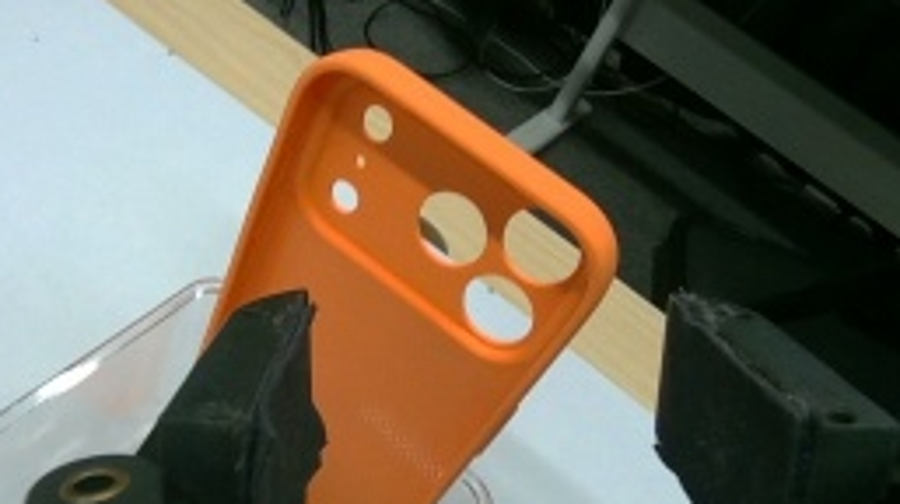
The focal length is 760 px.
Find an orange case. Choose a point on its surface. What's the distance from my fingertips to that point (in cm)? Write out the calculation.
Where the fingertips would meet: at (482, 347), depth: about 11.2 cm
Orange case: at (425, 379), depth: about 17.6 cm
Forward = object depth - fingertip depth = 17.6 - 11.2 = 6.4 cm
Right of the fingertips: about -0.8 cm
Down from the fingertips: about 1.1 cm
Total distance = sqrt(forward^2 + right^2 + down^2) = sqrt(6.4^2 + (-0.8)^2 + 1.1^2) = 6.5 cm
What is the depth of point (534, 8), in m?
1.992
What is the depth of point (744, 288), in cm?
83.5
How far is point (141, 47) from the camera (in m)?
0.375
